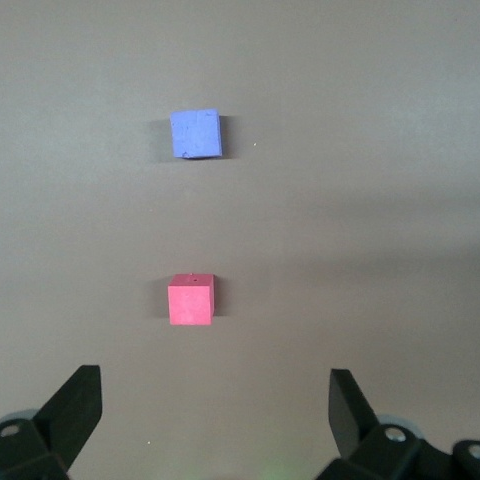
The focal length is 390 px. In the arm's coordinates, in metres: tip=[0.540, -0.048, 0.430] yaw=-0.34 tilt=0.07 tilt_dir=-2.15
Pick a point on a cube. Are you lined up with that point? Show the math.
Cube: at (195, 127)
Going straight down, the gripper lands at: (238, 240)
Error right in the image ≈ -0.052 m
Error up in the image ≈ 0.160 m
Image right, in the arm's axes = (cos(yaw), sin(yaw)) = (cos(-0.34), sin(-0.34)) = (0.943, -0.333)
Image up, in the arm's axes = (-sin(yaw), cos(yaw)) = (0.333, 0.943)
Move = error right × image right + error up × image up = -0.052 × (0.943, -0.333) + 0.160 × (0.333, 0.943) = (0.004, 0.168) m
Goal = tip + move = (0.540, -0.048) + (0.004, 0.168) = (0.544, 0.120) m
Length of the move = √(0.004² + 0.168²) = 0.168 m
Lined up (within 0.02 m)? 0.168 ≥ 0.02, so no
